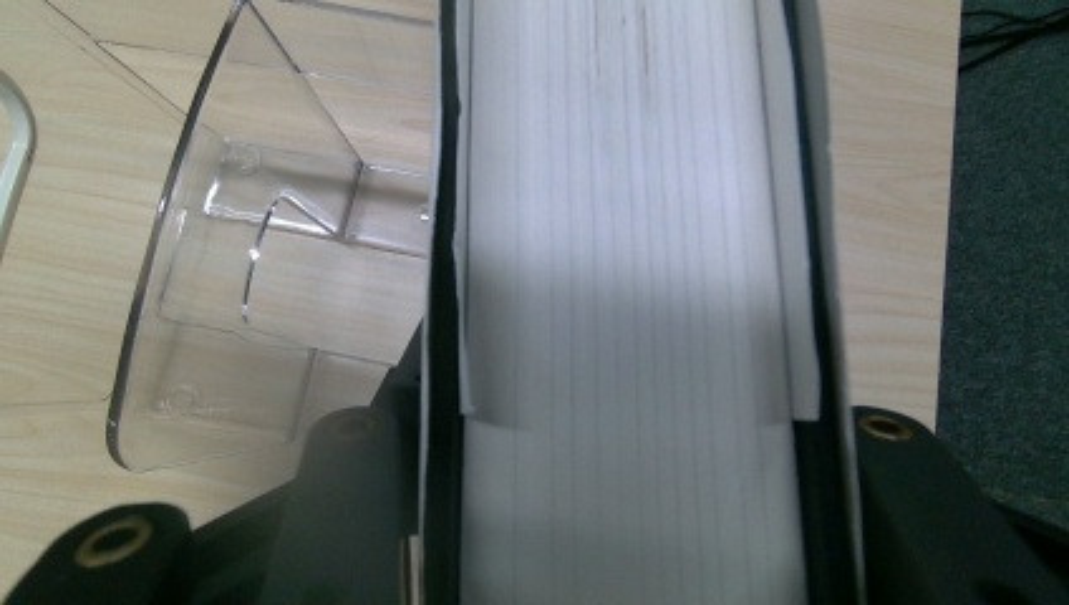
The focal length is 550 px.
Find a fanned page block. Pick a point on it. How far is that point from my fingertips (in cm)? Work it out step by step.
Where the fingertips would meet: at (577, 333), depth ≈ 11.2 cm
Fanned page block: at (639, 366), depth ≈ 6.6 cm
Forward = object depth − fingertip depth = 6.6 − 11.2 = -4.6 cm
Right of the fingertips ≈ 0.4 cm
Down from the fingertips ≈ 0.1 cm
Straight-line distance = √(forward² + right² + down²) = √((-4.6)² + 0.4² + 0.1²) = 4.6 cm
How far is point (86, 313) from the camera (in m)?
0.271
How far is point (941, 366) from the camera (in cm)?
90.6
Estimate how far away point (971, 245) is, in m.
0.933
